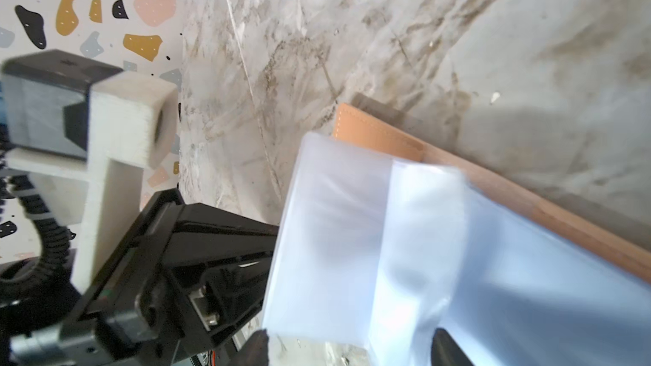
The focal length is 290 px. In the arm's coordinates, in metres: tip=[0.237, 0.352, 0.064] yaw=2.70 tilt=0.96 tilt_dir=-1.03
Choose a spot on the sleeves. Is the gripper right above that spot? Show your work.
Sleeves: pixel (389, 246)
Spot straight below the gripper: (378, 333)
Error right in the image ≈ 0.004 m
Error up in the image ≈ 0.029 m
Image right, in the arm's axes = (cos(yaw), sin(yaw)) = (cos(2.70), sin(2.70)) = (-0.904, 0.427)
Image up, in the arm's axes = (-sin(yaw), cos(yaw)) = (-0.427, -0.904)
Move = error right × image right + error up × image up = 0.004 × (-0.904, 0.427) + 0.029 × (-0.427, -0.904) = (-0.016, -0.025) m
Goal = tip + move = (0.237, 0.352) + (-0.016, -0.025) = (0.221, 0.327) m
Distance to move = √((-0.016)² + (-0.025)²) = 0.030 m
Lined up (within 0.02 m)? 0.030 ≥ 0.02, so no
